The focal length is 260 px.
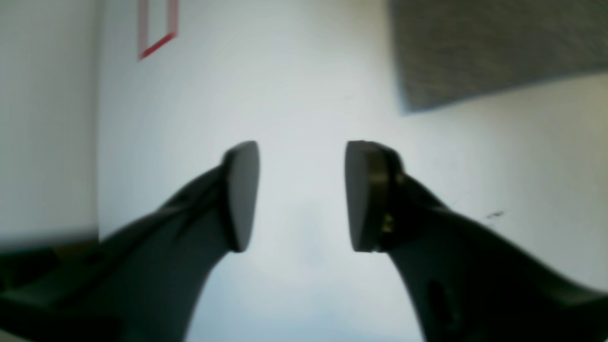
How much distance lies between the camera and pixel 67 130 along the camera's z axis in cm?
42.1

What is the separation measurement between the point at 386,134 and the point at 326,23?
11.7 cm

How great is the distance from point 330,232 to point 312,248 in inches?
0.92

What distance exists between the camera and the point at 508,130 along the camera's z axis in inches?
5.61

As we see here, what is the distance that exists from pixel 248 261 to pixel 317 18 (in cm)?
24.0

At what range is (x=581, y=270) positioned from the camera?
0.400ft

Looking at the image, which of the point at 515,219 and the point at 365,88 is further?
the point at 365,88

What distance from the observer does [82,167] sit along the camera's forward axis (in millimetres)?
433

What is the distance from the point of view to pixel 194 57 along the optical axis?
0.34 m

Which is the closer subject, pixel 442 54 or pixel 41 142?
pixel 442 54

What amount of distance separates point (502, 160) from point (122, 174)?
0.51 m

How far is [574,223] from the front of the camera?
12.4cm

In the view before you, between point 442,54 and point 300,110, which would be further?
point 300,110

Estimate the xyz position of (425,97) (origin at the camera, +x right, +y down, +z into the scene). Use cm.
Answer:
(7.7, -5.1, 16.9)

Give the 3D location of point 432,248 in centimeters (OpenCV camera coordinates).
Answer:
(3.4, 2.0, 7.1)

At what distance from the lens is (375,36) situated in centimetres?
19.3

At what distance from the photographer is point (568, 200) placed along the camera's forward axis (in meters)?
0.13

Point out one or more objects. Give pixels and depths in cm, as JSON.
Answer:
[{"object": "T-shirt", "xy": [494, 48], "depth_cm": 15.0}]
